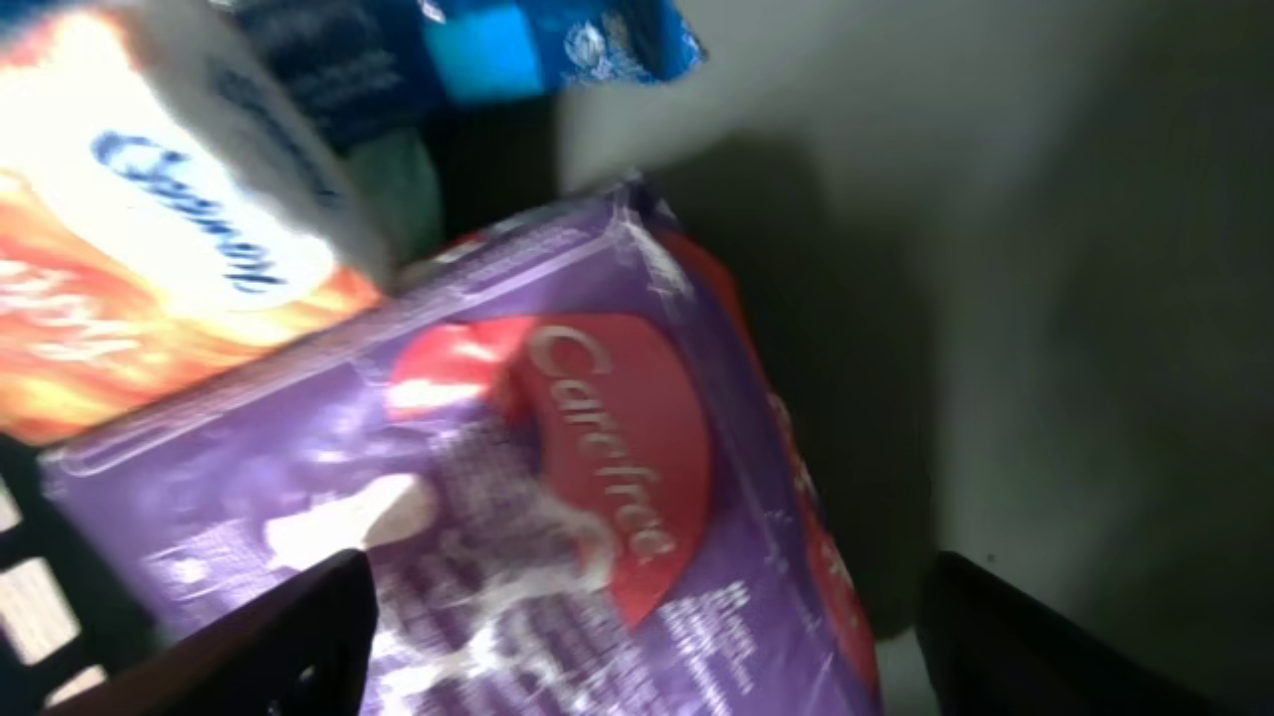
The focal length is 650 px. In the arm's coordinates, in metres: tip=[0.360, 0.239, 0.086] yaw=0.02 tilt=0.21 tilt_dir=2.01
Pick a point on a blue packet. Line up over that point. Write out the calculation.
Blue packet: at (383, 62)
Going straight down, the gripper lands at: (639, 565)
Gap right in the picture: about -0.047 m
Gap up in the picture: about 0.077 m
Picture right, in the arm's axes = (cos(yaw), sin(yaw)) = (cos(0.02), sin(0.02)) = (1.000, 0.020)
Picture up, in the arm's axes = (-sin(yaw), cos(yaw)) = (-0.020, 1.000)
Move = gap right * picture right + gap up * picture up = -0.047 * (1.000, 0.020) + 0.077 * (-0.020, 1.000) = (-0.049, 0.076) m
Target = tip + move = (0.360, 0.239) + (-0.049, 0.076) = (0.311, 0.315) m
Length of the move = sqrt((-0.049)^2 + 0.076^2) = 0.090 m
Lined up before moving (within 0.02 m)? 0.090 >= 0.02, so no
